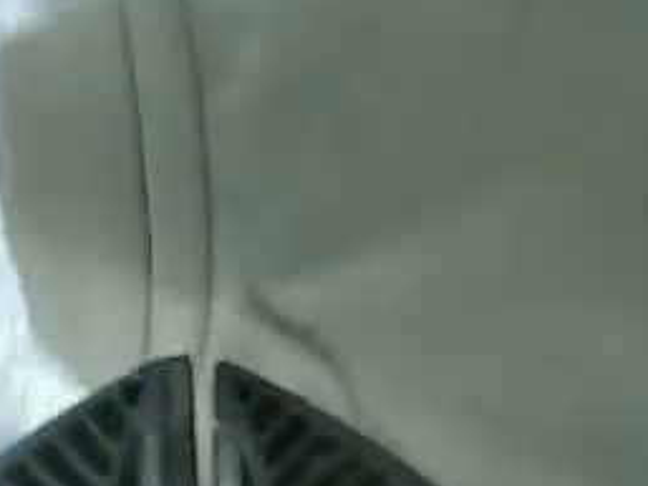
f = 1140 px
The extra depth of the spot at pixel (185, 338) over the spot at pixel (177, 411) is 4 cm.
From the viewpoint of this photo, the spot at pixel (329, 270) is 16 cm away.
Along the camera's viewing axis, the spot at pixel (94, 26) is 16 cm out.
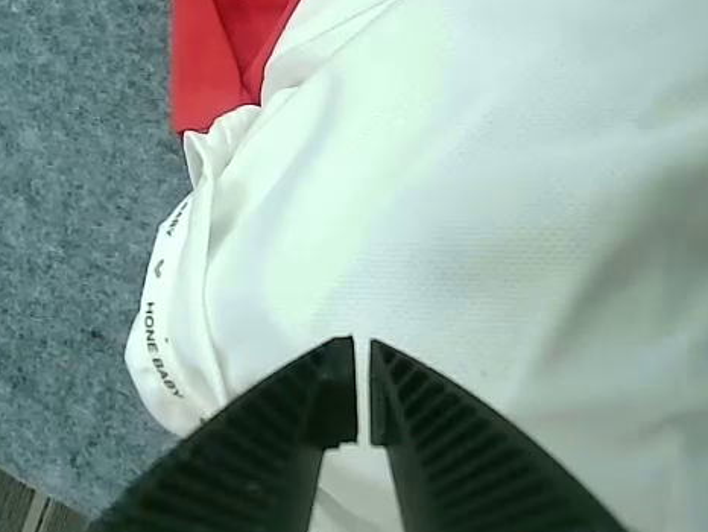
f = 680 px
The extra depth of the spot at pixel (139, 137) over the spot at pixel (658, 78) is 11 cm.
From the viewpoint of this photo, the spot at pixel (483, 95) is 15 cm away.
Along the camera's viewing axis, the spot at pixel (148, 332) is 18 cm out.
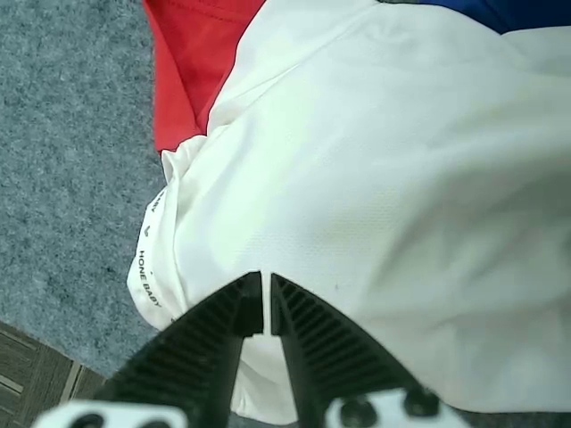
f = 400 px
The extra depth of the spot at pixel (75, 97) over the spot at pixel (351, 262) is 11 cm.
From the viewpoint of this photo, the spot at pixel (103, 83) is 25 cm away.
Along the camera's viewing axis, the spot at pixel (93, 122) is 25 cm out.
